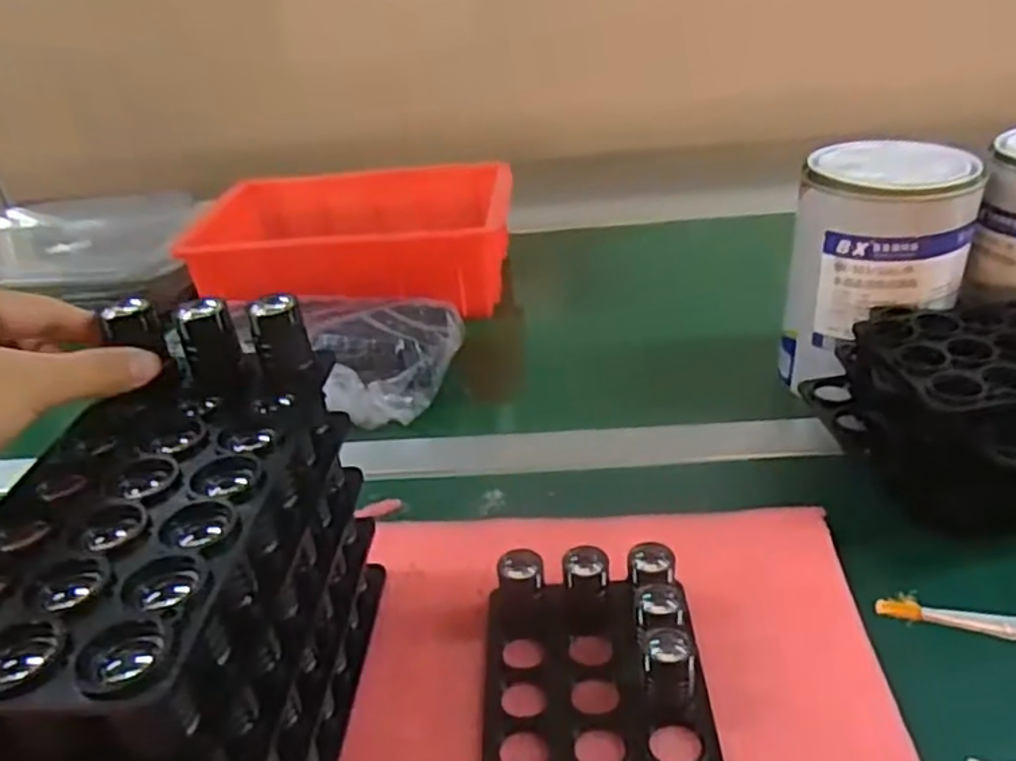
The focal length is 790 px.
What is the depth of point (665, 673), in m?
0.337
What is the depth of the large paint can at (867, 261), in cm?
52.7
